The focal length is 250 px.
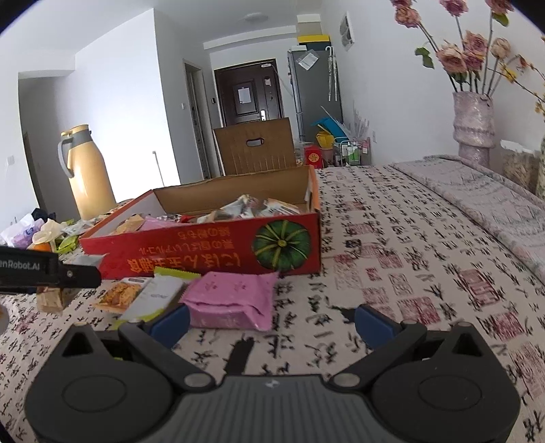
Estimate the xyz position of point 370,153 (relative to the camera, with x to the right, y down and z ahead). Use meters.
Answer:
(0.788, -0.760, 1.868)

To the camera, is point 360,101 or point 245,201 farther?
point 360,101

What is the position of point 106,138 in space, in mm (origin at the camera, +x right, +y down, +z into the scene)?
(-2059, -1327, 2430)

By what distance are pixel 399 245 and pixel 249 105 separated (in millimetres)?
4727

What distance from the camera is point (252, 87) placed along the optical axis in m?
4.001

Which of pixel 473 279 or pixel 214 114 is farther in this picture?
pixel 214 114

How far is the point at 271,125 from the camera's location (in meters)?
1.183

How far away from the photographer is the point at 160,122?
2.380 metres

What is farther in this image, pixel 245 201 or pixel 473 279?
pixel 245 201

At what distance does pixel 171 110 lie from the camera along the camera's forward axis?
2474 millimetres

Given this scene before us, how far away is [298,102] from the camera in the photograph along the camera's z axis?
2656mm

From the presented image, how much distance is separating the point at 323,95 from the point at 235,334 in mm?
3072

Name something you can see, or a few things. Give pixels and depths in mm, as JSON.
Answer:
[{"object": "box", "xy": [204, 252], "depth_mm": 259}, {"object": "pink packet", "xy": [232, 300], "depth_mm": 208}]

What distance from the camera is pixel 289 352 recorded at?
17.6 centimetres

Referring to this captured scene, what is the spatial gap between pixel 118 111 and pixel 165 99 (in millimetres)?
633

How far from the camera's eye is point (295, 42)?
3.459m

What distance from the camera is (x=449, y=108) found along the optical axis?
0.685 meters

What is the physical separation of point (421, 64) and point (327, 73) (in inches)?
81.10
